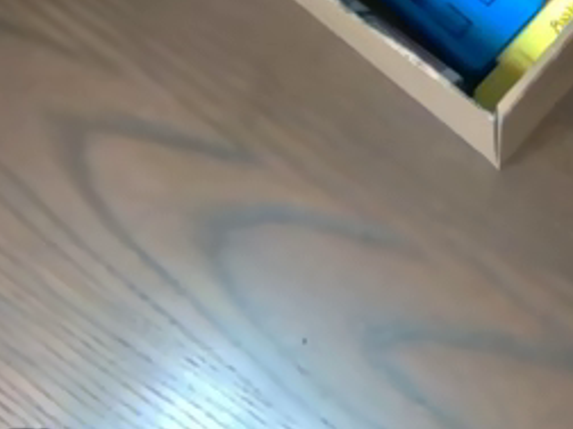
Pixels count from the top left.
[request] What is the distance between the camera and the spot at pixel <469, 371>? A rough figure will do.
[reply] 34 centimeters.
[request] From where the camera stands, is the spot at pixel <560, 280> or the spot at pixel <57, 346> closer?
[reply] The spot at pixel <560, 280>.
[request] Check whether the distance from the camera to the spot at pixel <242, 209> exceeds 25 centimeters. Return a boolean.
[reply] True
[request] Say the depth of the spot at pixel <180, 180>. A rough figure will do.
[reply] 39 centimeters.
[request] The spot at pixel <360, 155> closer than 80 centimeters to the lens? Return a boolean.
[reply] True
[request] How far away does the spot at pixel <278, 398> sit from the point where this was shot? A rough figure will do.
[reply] 36 centimeters.
